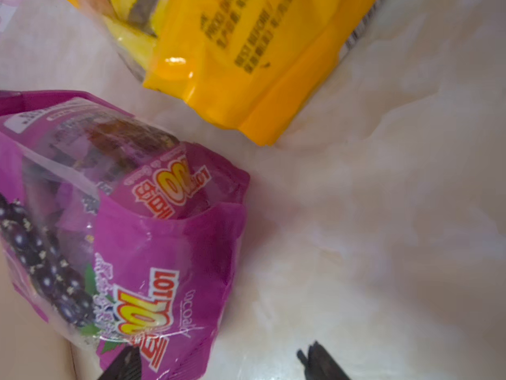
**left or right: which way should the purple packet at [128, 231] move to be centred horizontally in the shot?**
right

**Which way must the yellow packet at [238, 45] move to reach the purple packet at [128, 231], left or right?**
left

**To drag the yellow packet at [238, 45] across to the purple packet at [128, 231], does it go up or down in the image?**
down

